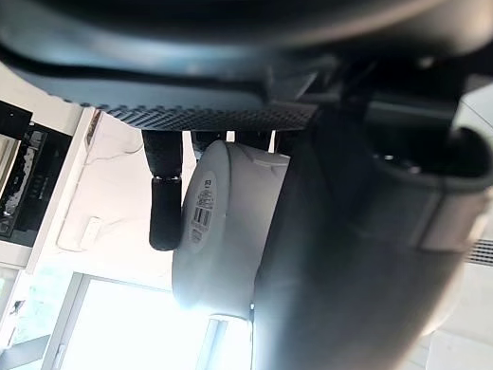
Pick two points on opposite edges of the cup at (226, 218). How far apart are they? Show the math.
Physical span ≈ 6.2 cm
Endpoints: (203, 312), (245, 146)
Apparent span = √((245 - 203)² + (312 - 146)²) = 171 px
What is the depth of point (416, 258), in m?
0.045
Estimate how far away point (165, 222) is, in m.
0.129
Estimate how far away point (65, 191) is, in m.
1.321
